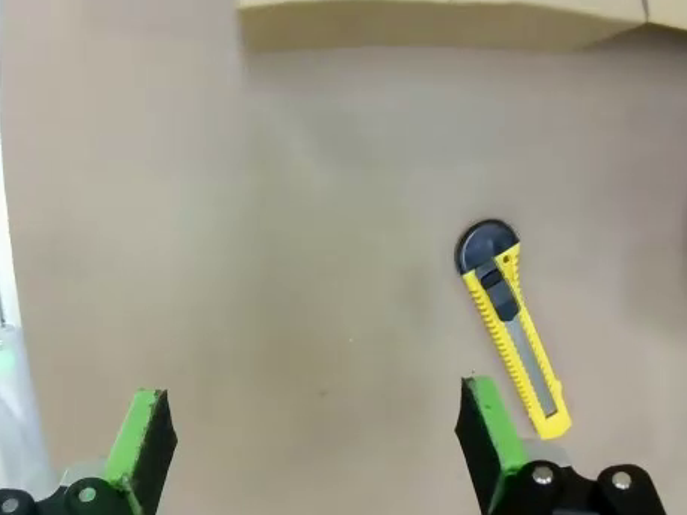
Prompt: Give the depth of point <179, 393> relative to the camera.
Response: 0.294m

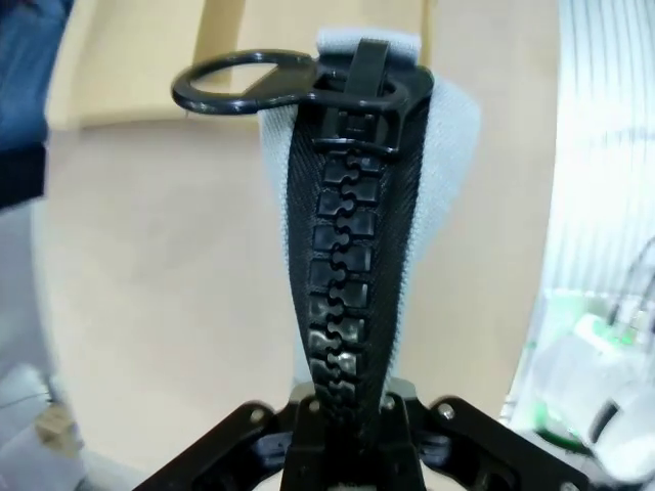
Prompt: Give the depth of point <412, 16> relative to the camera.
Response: 0.313m

